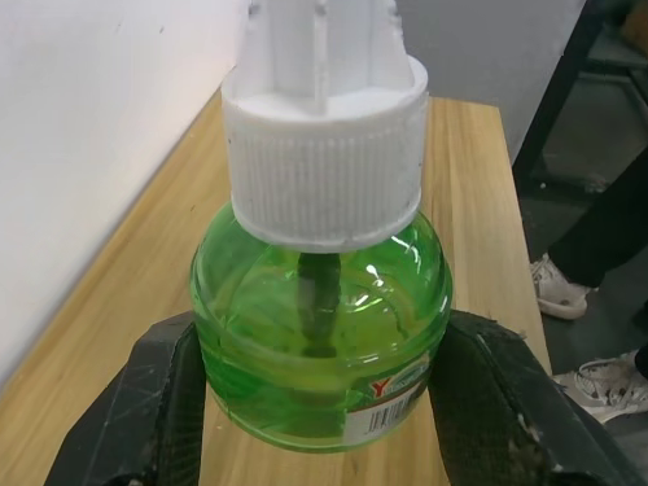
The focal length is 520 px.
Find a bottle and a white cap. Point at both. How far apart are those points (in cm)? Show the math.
Bottle: pixel (320, 280), depth ≈ 7.1 cm
White cap: pixel (327, 96), depth ≈ 5.8 cm
Gap across the image ≈ 2.1 cm
Depth gap = 7.1 − 5.8 = 1.3 cm
Total distance = √(gap across the image² + depth gap²) = √(2.1² + 1.3²) = 2.5 cm
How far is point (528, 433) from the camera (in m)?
0.060
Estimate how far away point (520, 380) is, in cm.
6.8
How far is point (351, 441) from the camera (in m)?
0.084
